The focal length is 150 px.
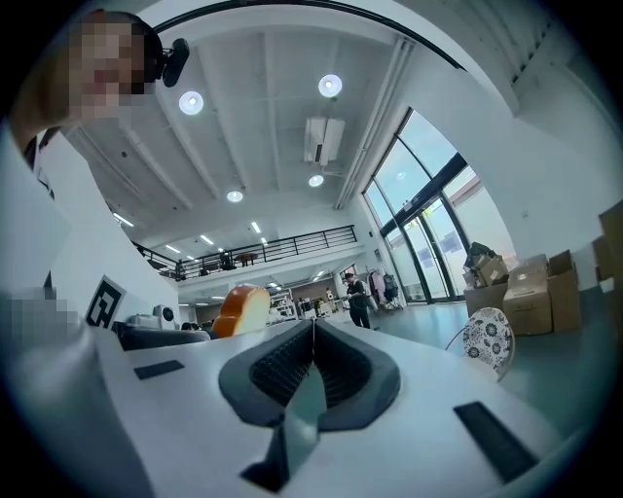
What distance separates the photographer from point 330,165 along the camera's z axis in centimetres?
518.1

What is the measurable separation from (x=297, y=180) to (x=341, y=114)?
316.3 centimetres

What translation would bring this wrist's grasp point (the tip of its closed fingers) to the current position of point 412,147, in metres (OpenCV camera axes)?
(2.464, -2.530, 2.677)

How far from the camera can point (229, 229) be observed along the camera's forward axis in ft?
22.304

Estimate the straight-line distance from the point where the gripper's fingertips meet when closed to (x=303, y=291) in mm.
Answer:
8236

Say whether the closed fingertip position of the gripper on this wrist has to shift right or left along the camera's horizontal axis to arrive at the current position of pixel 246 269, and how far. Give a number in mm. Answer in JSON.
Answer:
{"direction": "left", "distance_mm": 2427}

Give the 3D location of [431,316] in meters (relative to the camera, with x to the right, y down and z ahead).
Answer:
(2.599, 1.511, 2.504)

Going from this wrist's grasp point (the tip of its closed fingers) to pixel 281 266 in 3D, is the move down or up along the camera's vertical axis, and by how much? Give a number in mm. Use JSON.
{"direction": "down", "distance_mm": 631}

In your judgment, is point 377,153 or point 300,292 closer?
point 377,153

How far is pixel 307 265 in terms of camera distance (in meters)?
5.457

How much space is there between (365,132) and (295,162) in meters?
2.850

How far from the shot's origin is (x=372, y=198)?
200.99 inches

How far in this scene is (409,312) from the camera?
3405 millimetres

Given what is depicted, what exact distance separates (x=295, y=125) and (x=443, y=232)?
512.8 centimetres

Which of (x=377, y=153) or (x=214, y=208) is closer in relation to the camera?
(x=377, y=153)

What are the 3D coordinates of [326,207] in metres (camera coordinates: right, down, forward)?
(0.638, -1.827, 6.543)

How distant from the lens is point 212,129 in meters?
3.221

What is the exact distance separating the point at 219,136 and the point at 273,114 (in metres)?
1.873

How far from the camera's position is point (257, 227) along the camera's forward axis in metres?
7.281

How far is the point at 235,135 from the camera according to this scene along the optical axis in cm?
365.3

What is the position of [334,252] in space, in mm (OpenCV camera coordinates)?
(845, 189, 5635)

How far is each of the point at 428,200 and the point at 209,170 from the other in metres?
7.057

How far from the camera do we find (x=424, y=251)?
130.19 inches

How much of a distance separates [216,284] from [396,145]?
7.475 m

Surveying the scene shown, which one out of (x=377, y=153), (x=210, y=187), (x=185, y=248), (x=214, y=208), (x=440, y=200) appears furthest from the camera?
(x=185, y=248)

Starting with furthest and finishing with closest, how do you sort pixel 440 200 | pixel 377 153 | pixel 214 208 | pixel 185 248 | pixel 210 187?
pixel 185 248 → pixel 214 208 → pixel 210 187 → pixel 377 153 → pixel 440 200

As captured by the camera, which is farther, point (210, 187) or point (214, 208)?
point (214, 208)
